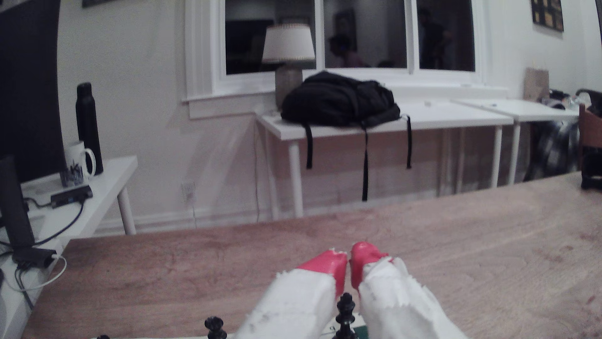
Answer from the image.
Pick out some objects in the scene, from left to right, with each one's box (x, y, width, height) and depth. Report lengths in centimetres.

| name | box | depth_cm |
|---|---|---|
| black monitor | [0, 0, 66, 182] | 57.9 |
| black usb hub | [50, 186, 43, 22] | 71.1 |
| white mug | [61, 141, 35, 46] | 79.0 |
| white desk | [258, 102, 255, 117] | 168.1 |
| black backpack | [281, 71, 131, 131] | 145.6 |
| framed picture | [333, 9, 24, 42] | 198.1 |
| white desk | [453, 99, 126, 86] | 185.8 |
| brown paper bag | [523, 67, 26, 35] | 230.1 |

